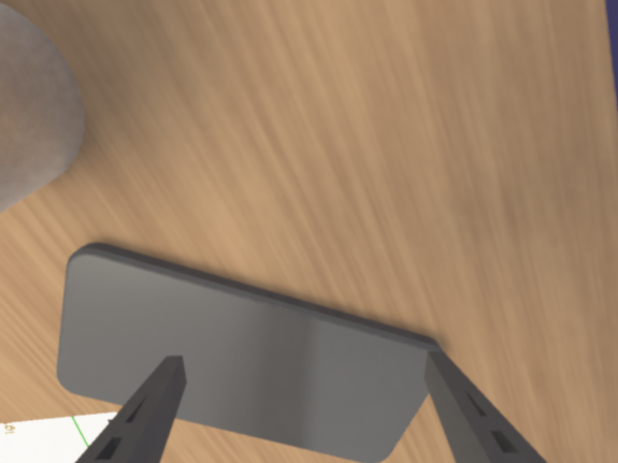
Which is closer to the camera if you compare the point at 229,0 and the phone located at 240,355?
(A) the phone located at 240,355
(B) the point at 229,0
B
Which is closer to the camera if you compare the point at 262,307 and the point at 260,12?
(A) the point at 260,12
(B) the point at 262,307
A
Which is closer to the camera if you compare the point at 161,104 and the point at 589,270?
(A) the point at 589,270
(B) the point at 161,104
B
distance camera the point at 166,154
(A) 0.027 metres
(B) 0.056 metres
(C) 0.118 metres
C
Work out how far the point at 338,60 is from the camera's viewpoint.
(A) 0.107 metres
(B) 0.210 metres
A
Estimate the real-world distance between the point at 262,307 and the point at 166,154.
(A) 0.261 metres
(B) 0.032 metres
(C) 0.065 metres
(D) 0.130 metres
C
Determine the distance from the phone located at 240,355 to the point at 229,0.
(A) 0.124 metres
(B) 0.239 metres
A
